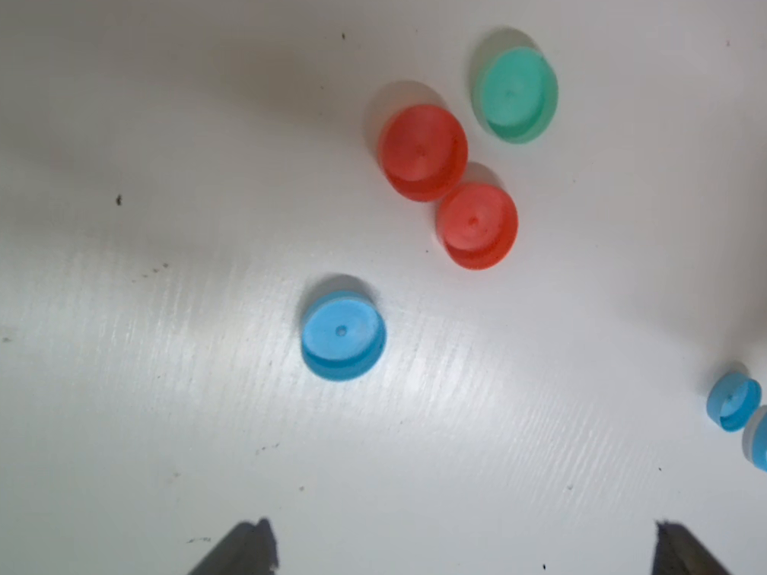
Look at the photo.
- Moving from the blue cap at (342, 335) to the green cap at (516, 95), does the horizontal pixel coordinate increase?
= yes
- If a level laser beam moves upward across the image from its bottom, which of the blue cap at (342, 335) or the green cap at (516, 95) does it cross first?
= the blue cap
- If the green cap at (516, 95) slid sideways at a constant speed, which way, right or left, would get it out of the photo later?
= left
